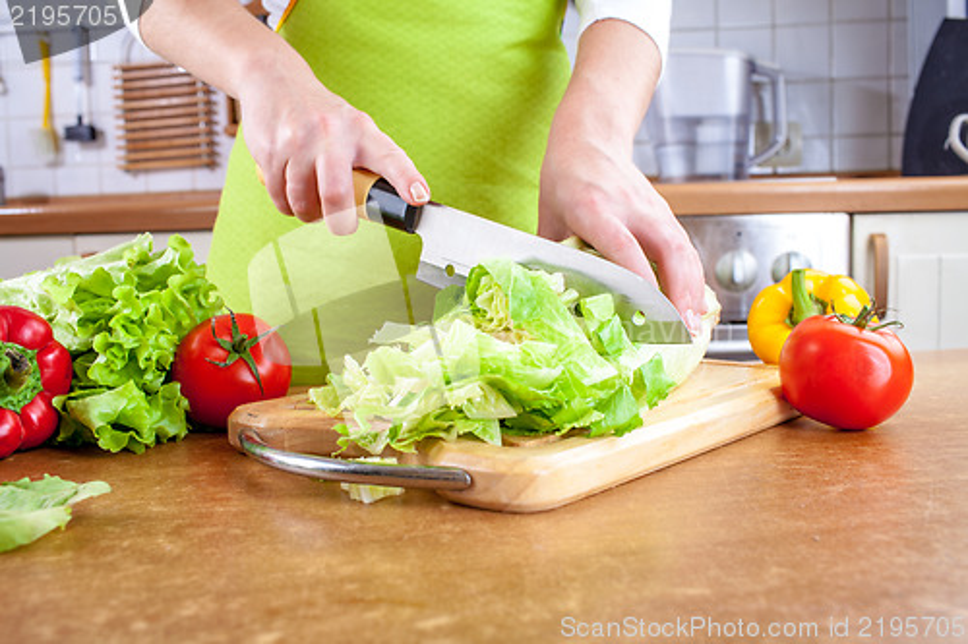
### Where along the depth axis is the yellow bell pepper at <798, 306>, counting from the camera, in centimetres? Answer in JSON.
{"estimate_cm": 108.6}

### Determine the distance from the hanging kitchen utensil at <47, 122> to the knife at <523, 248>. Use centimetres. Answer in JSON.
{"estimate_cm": 160.5}

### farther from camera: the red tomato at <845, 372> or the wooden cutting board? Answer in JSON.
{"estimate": "red tomato"}

